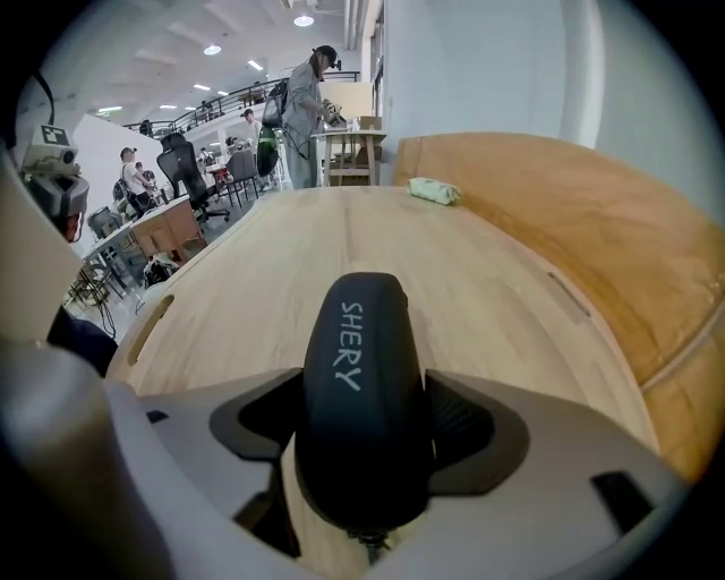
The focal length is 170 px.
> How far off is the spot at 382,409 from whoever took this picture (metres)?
0.076 m
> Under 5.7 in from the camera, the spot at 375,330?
yes
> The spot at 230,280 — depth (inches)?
8.4 in
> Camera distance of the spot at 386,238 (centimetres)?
30.0 cm
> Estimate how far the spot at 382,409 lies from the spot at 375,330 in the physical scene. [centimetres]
4.6 cm
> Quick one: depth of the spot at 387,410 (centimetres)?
7.6 cm
